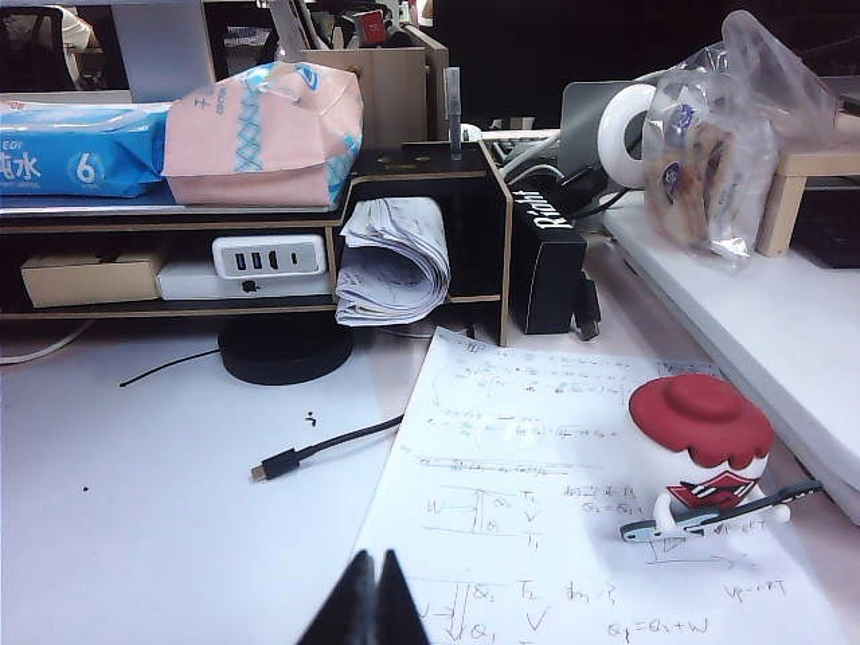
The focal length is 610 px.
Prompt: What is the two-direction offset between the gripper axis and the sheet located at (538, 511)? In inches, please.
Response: Right 2.3 in, then down 6.8 in.

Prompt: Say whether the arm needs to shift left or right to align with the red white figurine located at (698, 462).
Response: Right.

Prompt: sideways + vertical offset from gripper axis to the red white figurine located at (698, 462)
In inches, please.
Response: Right 4.8 in, then down 4.6 in.

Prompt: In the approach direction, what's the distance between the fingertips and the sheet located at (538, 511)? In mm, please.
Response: 162 mm.

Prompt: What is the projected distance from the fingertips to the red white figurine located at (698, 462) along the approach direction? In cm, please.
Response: 14.1 cm.

